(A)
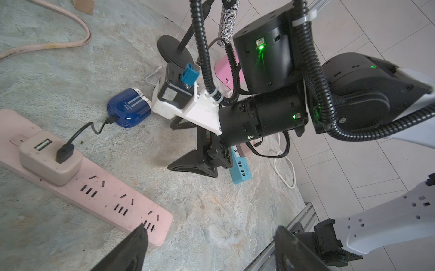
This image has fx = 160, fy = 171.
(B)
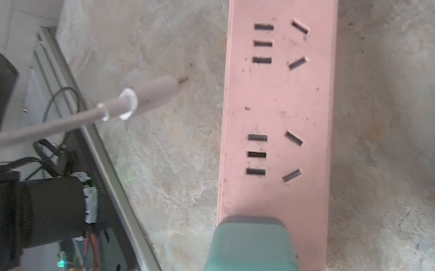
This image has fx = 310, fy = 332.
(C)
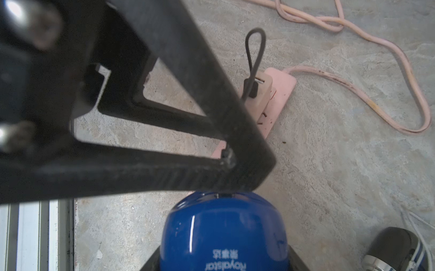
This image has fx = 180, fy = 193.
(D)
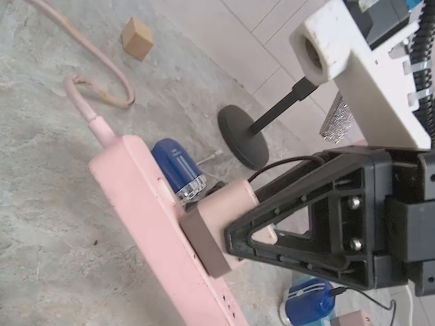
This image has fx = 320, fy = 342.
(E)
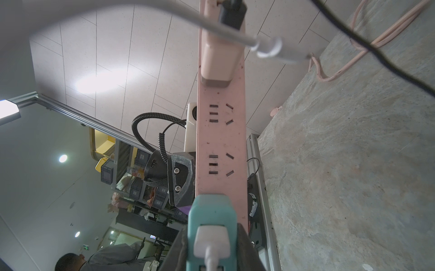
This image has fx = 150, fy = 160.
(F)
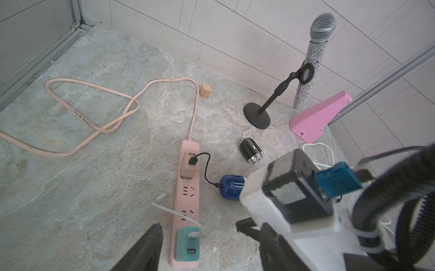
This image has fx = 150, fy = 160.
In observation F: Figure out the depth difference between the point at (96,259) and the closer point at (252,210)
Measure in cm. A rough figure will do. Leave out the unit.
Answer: 11
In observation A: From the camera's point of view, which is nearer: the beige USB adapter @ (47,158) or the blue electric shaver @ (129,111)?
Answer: beige USB adapter
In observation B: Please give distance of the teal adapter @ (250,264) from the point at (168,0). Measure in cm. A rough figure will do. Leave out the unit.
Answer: 24
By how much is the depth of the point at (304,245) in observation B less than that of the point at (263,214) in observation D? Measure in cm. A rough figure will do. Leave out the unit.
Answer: 8
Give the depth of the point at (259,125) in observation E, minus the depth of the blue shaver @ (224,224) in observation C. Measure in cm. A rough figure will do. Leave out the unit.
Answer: 55
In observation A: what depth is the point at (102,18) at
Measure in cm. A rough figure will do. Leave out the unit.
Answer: 34
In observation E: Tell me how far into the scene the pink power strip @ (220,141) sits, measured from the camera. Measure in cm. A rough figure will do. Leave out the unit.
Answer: 11
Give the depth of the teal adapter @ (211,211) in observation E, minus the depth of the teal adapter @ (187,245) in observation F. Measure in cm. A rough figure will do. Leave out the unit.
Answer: -15
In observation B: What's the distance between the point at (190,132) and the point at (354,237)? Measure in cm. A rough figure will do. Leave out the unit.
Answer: 14
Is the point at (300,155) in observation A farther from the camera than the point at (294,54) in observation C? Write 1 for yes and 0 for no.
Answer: 1
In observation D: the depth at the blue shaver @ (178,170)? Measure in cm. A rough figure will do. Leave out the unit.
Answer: 35
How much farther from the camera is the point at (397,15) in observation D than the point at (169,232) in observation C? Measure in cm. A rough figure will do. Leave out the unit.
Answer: 11
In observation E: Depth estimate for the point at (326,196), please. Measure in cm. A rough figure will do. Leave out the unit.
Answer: 24
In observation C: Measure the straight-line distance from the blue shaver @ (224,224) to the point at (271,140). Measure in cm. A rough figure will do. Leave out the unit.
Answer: 20
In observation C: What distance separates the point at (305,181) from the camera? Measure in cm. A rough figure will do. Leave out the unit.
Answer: 23
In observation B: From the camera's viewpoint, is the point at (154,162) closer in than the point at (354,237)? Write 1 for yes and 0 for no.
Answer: 0
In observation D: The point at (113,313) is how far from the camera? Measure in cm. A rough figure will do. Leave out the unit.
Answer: 23
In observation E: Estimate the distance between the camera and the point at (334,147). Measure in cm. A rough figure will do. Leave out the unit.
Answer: 26
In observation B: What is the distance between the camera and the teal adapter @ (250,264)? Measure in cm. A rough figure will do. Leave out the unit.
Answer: 8
